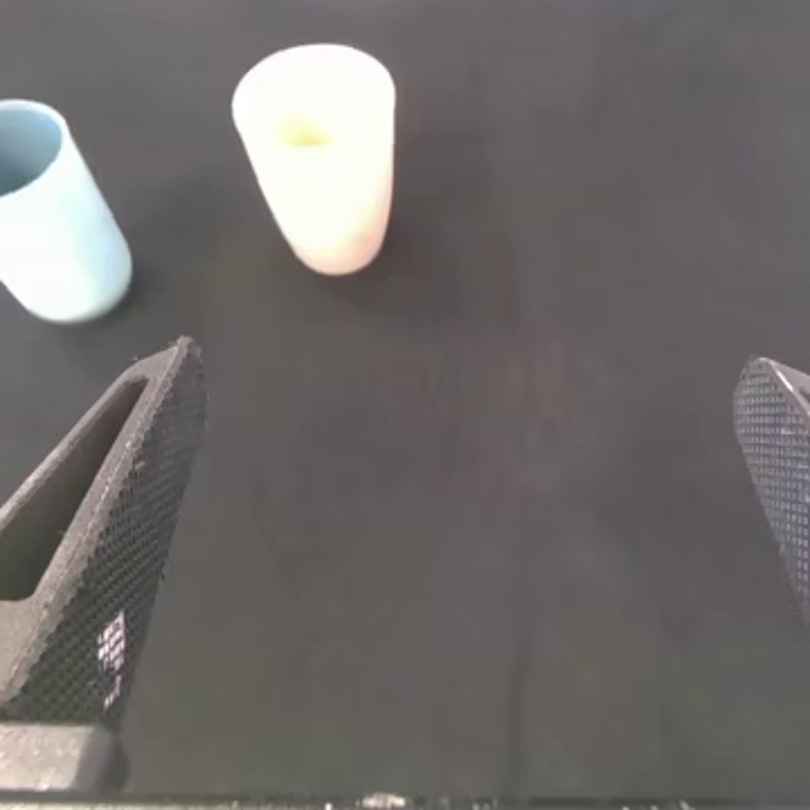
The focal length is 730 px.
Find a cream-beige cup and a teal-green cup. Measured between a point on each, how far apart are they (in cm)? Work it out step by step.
Cream-beige cup: at (313, 154), depth ≈ 33.9 cm
Teal-green cup: at (25, 203), depth ≈ 33.7 cm
Offset across the image ≈ 13.6 cm
Depth offset = 33.9 - 33.7 = 0.2 cm
Straight-line distance = √(offset across the image² + depth offset²) = √(13.6² + 0.2²) = 13.6 cm
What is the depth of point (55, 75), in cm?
52.8
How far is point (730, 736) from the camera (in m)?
0.312
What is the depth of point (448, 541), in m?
0.356
